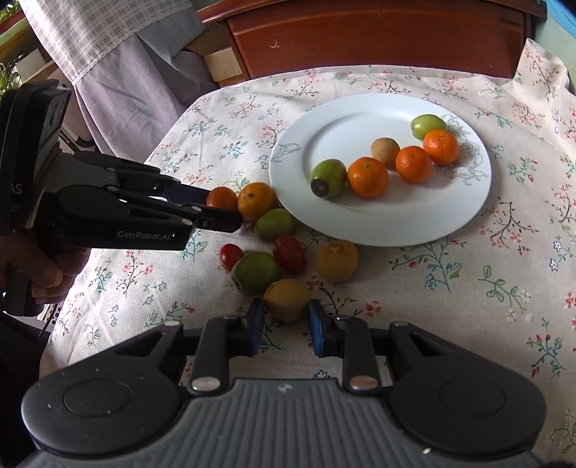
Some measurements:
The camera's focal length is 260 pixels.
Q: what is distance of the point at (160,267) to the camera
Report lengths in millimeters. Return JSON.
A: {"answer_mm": 235}
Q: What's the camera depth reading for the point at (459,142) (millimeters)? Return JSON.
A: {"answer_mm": 199}
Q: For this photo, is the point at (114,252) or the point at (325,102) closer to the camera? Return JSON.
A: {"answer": "point at (114,252)"}
